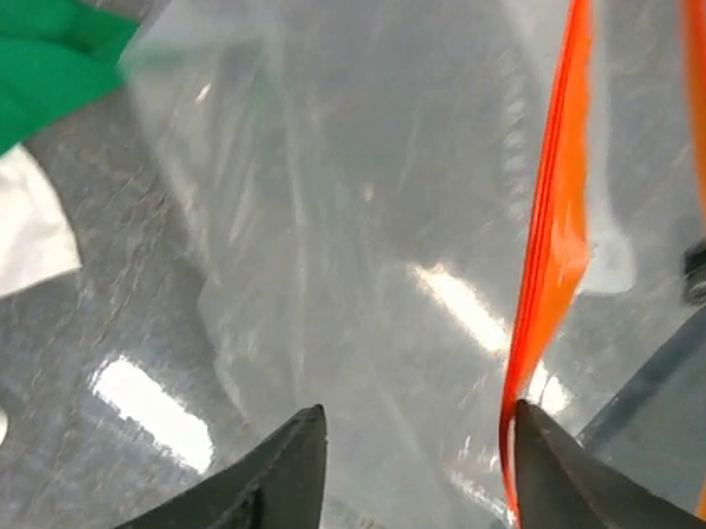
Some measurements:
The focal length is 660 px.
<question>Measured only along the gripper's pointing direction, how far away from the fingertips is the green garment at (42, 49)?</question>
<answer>Around 8.0 in.</answer>
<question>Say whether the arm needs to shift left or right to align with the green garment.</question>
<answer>Left.</answer>
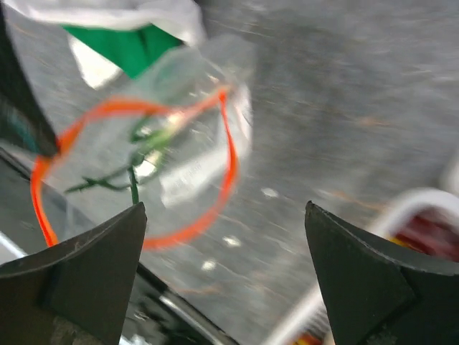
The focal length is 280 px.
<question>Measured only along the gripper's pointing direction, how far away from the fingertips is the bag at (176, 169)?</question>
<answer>Around 7.5 in.</answer>
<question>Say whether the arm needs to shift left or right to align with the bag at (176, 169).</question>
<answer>Left.</answer>
